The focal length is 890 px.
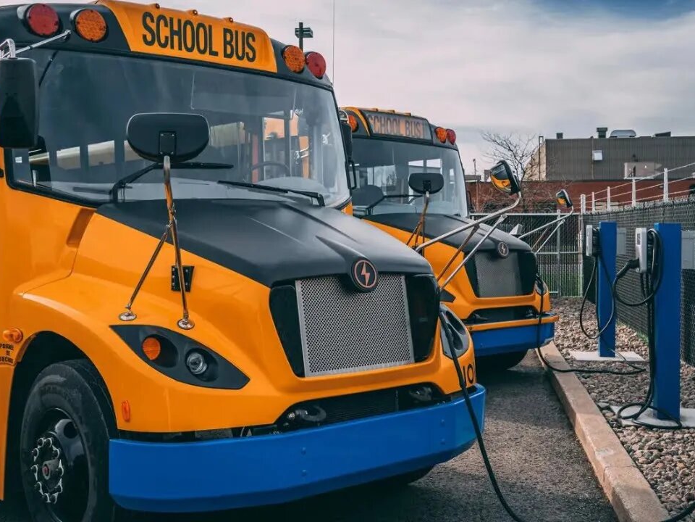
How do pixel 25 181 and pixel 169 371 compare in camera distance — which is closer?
pixel 169 371

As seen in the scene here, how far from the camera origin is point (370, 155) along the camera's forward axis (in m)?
9.68

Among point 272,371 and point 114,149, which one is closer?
point 272,371

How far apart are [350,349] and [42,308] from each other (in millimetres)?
1406

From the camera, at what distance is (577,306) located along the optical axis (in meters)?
14.7

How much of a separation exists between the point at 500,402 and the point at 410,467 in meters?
3.94

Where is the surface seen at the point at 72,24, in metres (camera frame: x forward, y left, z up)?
(4.48, 1.39, 1.19)

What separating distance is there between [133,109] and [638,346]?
7.37m

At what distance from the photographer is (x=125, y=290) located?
3.88 metres

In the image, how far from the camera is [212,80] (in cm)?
488

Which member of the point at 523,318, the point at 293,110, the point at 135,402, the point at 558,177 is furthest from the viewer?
the point at 558,177

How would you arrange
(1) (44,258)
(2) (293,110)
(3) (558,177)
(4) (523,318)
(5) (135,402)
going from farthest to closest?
(3) (558,177)
(4) (523,318)
(2) (293,110)
(1) (44,258)
(5) (135,402)

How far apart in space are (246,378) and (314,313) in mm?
416

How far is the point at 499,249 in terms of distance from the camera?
852cm

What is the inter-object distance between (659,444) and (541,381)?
306cm

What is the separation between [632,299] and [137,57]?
872cm

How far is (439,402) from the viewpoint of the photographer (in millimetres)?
4232

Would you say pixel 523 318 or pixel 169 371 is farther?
pixel 523 318

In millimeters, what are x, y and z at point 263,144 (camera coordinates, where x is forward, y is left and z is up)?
(4952, 465, 647)

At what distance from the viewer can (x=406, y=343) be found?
412 centimetres

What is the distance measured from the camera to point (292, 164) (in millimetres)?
5123

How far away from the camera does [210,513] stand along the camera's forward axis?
4.53 m

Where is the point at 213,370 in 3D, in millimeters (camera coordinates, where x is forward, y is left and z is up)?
(3595, 540, -440)
